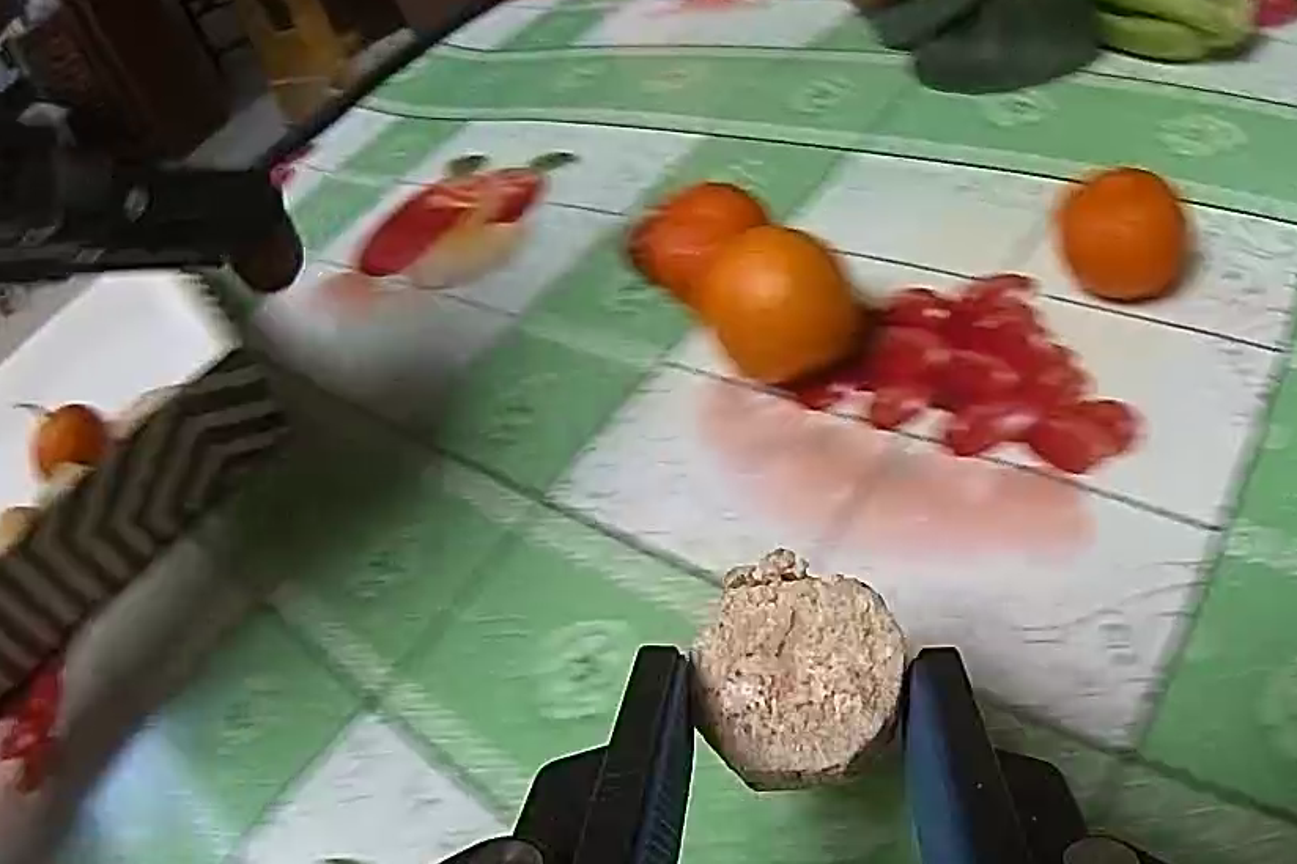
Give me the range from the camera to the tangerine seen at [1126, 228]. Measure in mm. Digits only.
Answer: 196
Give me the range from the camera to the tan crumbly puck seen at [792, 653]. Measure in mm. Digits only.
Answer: 118
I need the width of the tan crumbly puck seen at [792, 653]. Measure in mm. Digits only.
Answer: 27
